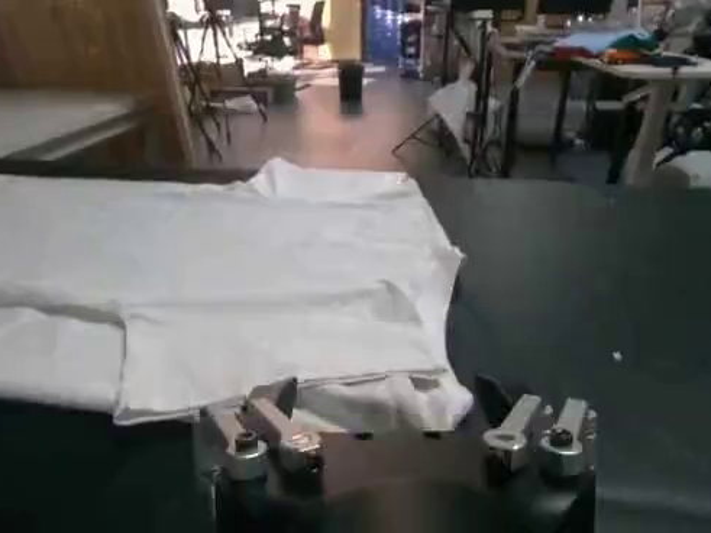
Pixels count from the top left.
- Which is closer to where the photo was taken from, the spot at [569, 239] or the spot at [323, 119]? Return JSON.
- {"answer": "spot at [569, 239]"}
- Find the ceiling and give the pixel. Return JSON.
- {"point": null}
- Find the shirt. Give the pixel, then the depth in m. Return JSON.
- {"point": [190, 277], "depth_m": 0.38}
